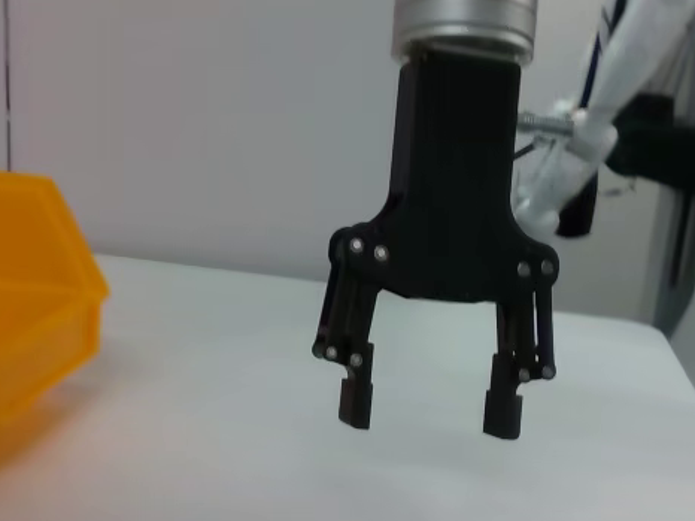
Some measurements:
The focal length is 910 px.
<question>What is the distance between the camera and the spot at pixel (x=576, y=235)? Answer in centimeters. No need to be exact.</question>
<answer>198</answer>
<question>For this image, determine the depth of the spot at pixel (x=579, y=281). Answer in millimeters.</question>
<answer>2425</answer>
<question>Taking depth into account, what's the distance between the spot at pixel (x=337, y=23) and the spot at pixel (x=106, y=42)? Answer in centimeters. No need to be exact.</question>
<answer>21</answer>
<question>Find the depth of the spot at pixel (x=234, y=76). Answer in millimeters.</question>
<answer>807</answer>
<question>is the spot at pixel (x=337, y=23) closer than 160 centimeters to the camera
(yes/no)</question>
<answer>yes</answer>
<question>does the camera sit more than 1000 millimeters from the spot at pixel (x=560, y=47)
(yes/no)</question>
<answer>yes</answer>
